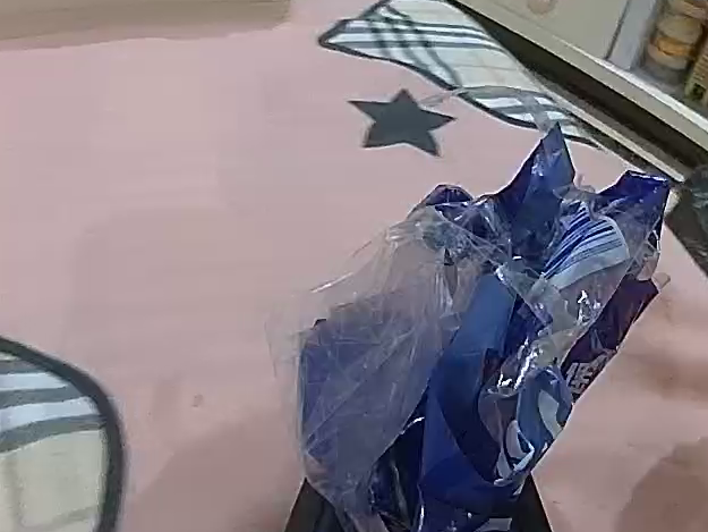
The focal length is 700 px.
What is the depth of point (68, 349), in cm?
17.8
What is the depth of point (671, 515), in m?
0.19
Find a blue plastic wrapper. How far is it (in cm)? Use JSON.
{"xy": [446, 359], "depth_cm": 9.4}
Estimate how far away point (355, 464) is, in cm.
9.4
